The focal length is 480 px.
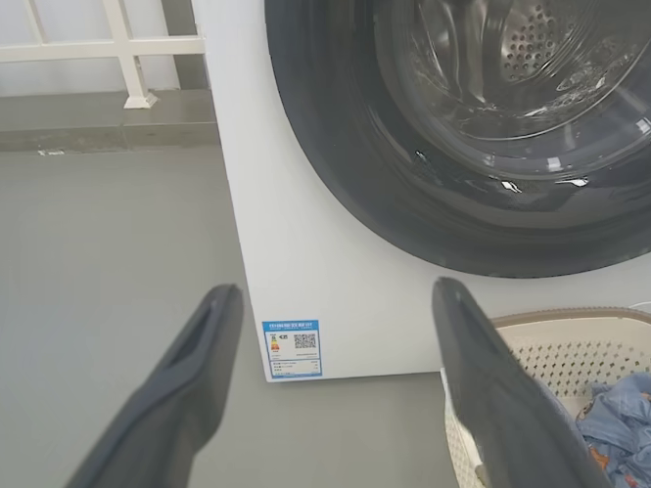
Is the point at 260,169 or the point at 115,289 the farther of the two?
the point at 115,289

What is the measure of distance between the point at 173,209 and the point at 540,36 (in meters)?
0.756

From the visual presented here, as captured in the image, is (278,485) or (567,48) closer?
(567,48)

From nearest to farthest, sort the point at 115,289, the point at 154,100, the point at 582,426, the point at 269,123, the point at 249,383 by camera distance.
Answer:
the point at 269,123, the point at 582,426, the point at 249,383, the point at 115,289, the point at 154,100

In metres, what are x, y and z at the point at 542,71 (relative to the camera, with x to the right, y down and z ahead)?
(0.207, -0.163, 0.443)

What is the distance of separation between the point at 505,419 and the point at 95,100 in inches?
52.85

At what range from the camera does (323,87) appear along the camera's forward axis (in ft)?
1.225

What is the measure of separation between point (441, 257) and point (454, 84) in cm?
16.6

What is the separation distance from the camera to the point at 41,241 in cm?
91.4

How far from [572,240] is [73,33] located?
109.2 cm

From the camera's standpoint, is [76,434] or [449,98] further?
[76,434]

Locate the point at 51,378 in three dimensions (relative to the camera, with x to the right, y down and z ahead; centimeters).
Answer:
(-36.4, 18.0, 67.0)

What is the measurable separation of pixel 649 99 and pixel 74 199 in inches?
40.47

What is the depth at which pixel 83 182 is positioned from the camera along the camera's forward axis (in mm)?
1092

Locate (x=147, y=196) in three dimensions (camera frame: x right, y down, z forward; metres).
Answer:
(-0.373, -0.099, 1.030)

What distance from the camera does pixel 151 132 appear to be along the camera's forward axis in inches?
44.64

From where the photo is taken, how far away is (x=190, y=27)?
1.041 metres

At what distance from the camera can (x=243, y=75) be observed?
386 mm

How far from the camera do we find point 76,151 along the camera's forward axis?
1.195m

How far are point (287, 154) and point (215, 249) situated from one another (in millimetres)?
480

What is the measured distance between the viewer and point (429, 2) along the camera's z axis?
1.295 ft

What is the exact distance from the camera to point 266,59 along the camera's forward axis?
0.378 metres

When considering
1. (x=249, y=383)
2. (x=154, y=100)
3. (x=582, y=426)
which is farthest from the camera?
(x=154, y=100)
